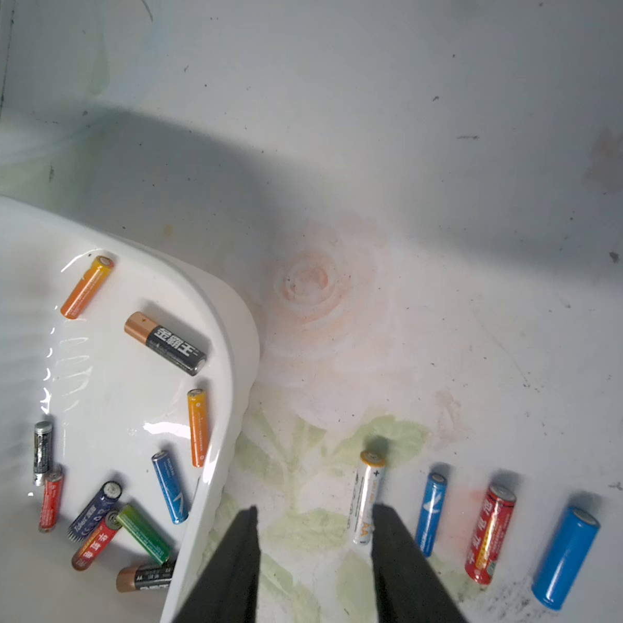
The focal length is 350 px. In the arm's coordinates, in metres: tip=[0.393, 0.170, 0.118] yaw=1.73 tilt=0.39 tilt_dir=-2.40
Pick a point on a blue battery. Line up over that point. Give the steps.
Blue battery: at (164, 468)
Spot straight below the gripper: (348, 388)
Offset right in the picture ≈ -0.115 m
Offset up in the picture ≈ -0.056 m
Picture right, in the arm's axes = (cos(yaw), sin(yaw)) = (cos(1.73), sin(1.73)) = (-0.159, 0.987)
Picture up, in the arm's axes = (-sin(yaw), cos(yaw)) = (-0.987, -0.159)
Move = offset right * picture right + offset up * picture up = -0.115 * (-0.159, 0.987) + (-0.056) * (-0.987, -0.159) = (0.074, -0.105) m
Target = tip + move = (0.393, 0.170) + (0.074, -0.105) = (0.467, 0.065) m
Length of the move = sqrt(0.074^2 + (-0.105)^2) = 0.128 m
Lined up before the move (within 0.02 m)? 0.128 >= 0.02, so no
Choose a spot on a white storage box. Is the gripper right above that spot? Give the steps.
White storage box: at (5, 362)
Spot straight below the gripper: (348, 388)
Offset right in the picture ≈ -0.209 m
Offset up in the picture ≈ 0.008 m
Picture right, in the arm's axes = (cos(yaw), sin(yaw)) = (cos(1.73), sin(1.73)) = (-0.159, 0.987)
Picture up, in the arm's axes = (-sin(yaw), cos(yaw)) = (-0.987, -0.159)
Move = offset right * picture right + offset up * picture up = -0.209 * (-0.159, 0.987) + 0.008 * (-0.987, -0.159) = (0.025, -0.208) m
Target = tip + move = (0.393, 0.170) + (0.025, -0.208) = (0.418, -0.038) m
Length of the move = sqrt(0.025^2 + (-0.208)^2) = 0.209 m
Lined up (within 0.02 m)? 0.209 >= 0.02, so no
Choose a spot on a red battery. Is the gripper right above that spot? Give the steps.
Red battery: at (500, 500)
Spot straight below the gripper: (348, 388)
Offset right in the picture ≈ 0.081 m
Offset up in the picture ≈ -0.045 m
Picture right, in the arm's axes = (cos(yaw), sin(yaw)) = (cos(1.73), sin(1.73)) = (-0.159, 0.987)
Picture up, in the arm's axes = (-sin(yaw), cos(yaw)) = (-0.987, -0.159)
Move = offset right * picture right + offset up * picture up = 0.081 * (-0.159, 0.987) + (-0.045) * (-0.987, -0.159) = (0.032, 0.087) m
Target = tip + move = (0.393, 0.170) + (0.032, 0.087) = (0.425, 0.257) m
Length of the move = sqrt(0.032^2 + 0.087^2) = 0.093 m
Lined up (within 0.02 m)? 0.093 >= 0.02, so no
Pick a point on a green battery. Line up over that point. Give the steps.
Green battery: at (130, 517)
Spot straight below the gripper: (348, 388)
Offset right in the picture ≈ -0.142 m
Offset up in the picture ≈ -0.092 m
Picture right, in the arm's axes = (cos(yaw), sin(yaw)) = (cos(1.73), sin(1.73)) = (-0.159, 0.987)
Picture up, in the arm's axes = (-sin(yaw), cos(yaw)) = (-0.987, -0.159)
Move = offset right * picture right + offset up * picture up = -0.142 * (-0.159, 0.987) + (-0.092) * (-0.987, -0.159) = (0.113, -0.126) m
Target = tip + move = (0.393, 0.170) + (0.113, -0.126) = (0.506, 0.044) m
Length of the move = sqrt(0.113^2 + (-0.126)^2) = 0.169 m
Lined up before the move (within 0.02 m)? 0.169 >= 0.02, so no
